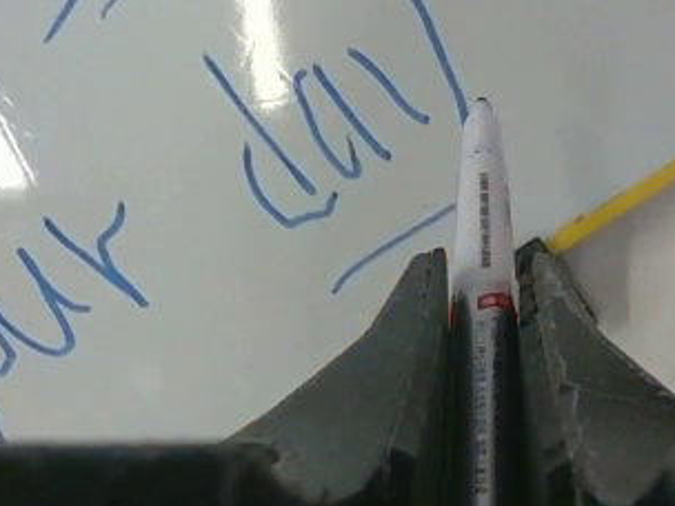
Please report the distance between the lens and the spot at x=445, y=74.
(A) 18 centimeters
(B) 43 centimeters
(C) 28 centimeters
(D) 12 centimeters
C
What depth would a depth sensor at the camera report for the spot at x=320, y=431?
(A) 13 centimeters
(B) 8 centimeters
B
How much distance separates the camera from the spot at x=249, y=336?
(A) 94 centimeters
(B) 32 centimeters
(C) 55 centimeters
(D) 19 centimeters
B
What's the as-the-crow-flies distance from the spot at x=227, y=416 to the spot at x=445, y=74?
(A) 13 centimeters
(B) 7 centimeters
(C) 28 centimeters
A
What's the length of the vector from the spot at x=58, y=107 to the spot at x=249, y=336?
(A) 42 centimeters
(B) 4 centimeters
(C) 9 centimeters
(D) 20 centimeters
C
Are the camera and the spot at x=58, y=107 separated by more than 20 centimeters?
(A) No
(B) Yes
B
